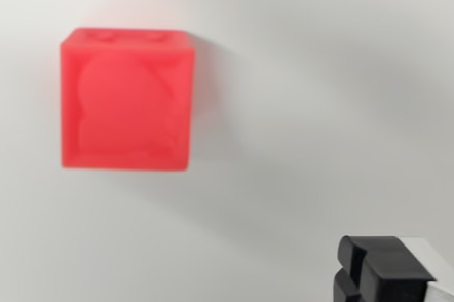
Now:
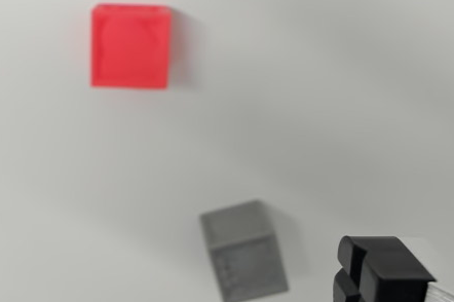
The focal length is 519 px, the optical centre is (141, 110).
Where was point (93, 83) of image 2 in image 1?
[67, 165]
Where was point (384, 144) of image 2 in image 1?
out of view
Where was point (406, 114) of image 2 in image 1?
out of view
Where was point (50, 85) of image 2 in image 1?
[6, 152]
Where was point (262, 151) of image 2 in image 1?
[328, 245]
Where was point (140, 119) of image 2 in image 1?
[143, 200]
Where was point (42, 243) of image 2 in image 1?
out of view
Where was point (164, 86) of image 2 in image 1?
[185, 166]
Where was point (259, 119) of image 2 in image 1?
[324, 199]
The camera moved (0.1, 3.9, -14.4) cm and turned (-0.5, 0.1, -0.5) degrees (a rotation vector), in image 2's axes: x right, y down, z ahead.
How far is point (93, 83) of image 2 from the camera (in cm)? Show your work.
Match in image 1: (67, 165)
Lens distortion: small
With the camera's turn undone = (67, 165) rotated by (0.5, -0.1, 0.5) degrees = (66, 160)
Parallax in y = 160 - 83 = 77 px
Pixels from centre = 160 - 110 = 50 px
Depth = (focal length * move down - pixels from centre * move ahead) / parallax = (519 * 3.9 - 50 * (-14.4)) / 77 = (2024.1 - (-720)) / 77 = 2744.1 / 77 = 35.6 cm
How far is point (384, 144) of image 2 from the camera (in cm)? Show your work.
Match in image 1: out of view, so can't triangulate
Depth ≈ 43.3 cm
